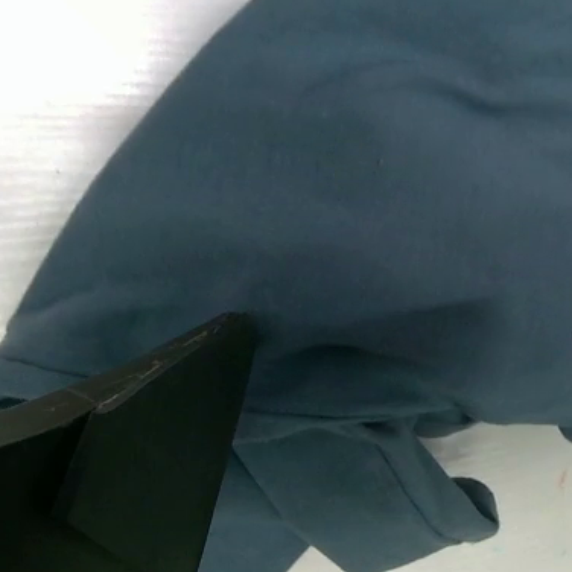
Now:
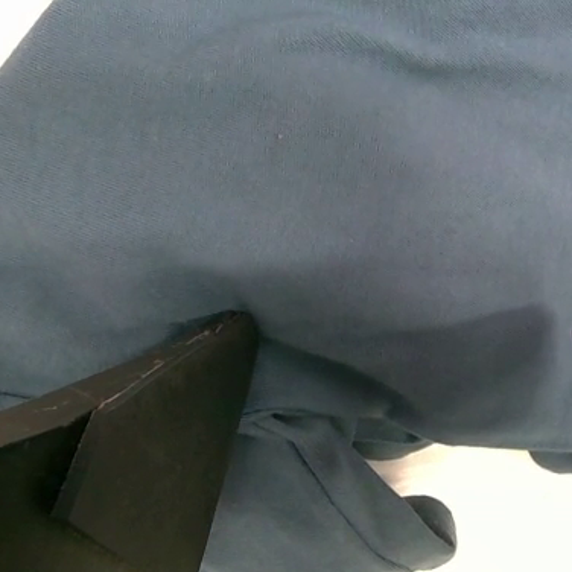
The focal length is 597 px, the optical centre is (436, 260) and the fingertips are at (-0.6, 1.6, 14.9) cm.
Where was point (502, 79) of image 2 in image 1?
[547, 115]
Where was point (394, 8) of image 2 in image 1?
[466, 58]
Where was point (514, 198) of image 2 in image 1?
[552, 214]
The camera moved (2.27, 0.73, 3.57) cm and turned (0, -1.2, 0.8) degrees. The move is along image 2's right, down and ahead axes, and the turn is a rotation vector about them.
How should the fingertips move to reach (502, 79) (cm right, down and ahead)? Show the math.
Same point in image 1: (547, 115)
Lens distortion: small
With the camera's turn undone = (547, 115) rotated by (0, 1.2, -0.8) degrees = (558, 113)
Disparity in x = 558 - 502 = 56 px
Pixels from centre = 558 - 436 = 122 px
Depth = (focal length · move right - pixels from centre · move ahead) / disparity = (597 · 2.27 - 122 · 3.57) / 56 = (1355.19 - 435.54) / 56 = 919.65 / 56 = 16.4 cm
Right of the camera = (x - centre x) · depth / focal length = (502 - 436) · 16.4 / 597 = 1.8 cm
Down from the camera = (y - centre y) · depth / focal length = (79 - 260) · 16.4 / 597 = -5.0 cm
From the fingertips = (right, down, depth) - fingertips = (1.8, -5.0, 16.4) - (-0.6, 1.6, 14.9) = (2.4, -6.6, 1.5) cm
Between the fingers? no
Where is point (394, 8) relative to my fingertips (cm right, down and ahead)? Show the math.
Same point in image 1: (466, 58)
Lens distortion: small
With the camera's turn undone = (466, 58) rotated by (0, 1.2, -0.8) degrees = (476, 57)
Disparity in x = 476 - 394 = 82 px
Pixels from centre = 476 - 436 = 40 px
Depth = (focal length · move right - pixels from centre · move ahead) / disparity = (597 · 2.27 - 40 · 3.57) / 82 = (1355.19 - 142.8) / 82 = 1212.39 / 82 = 14.8 cm
Right of the camera = (x - centre x) · depth / focal length = (394 - 436) · 14.8 / 597 = -1.0 cm
Down from the camera = (y - centre y) · depth / focal length = (8 - 260) · 14.8 / 597 = -6.2 cm
From the fingertips = (right, down, depth) - fingertips = (-1.0, -6.2, 14.8) - (-0.6, 1.6, 14.9) = (-0.4, -7.8, -0.1) cm
Between the fingers? no
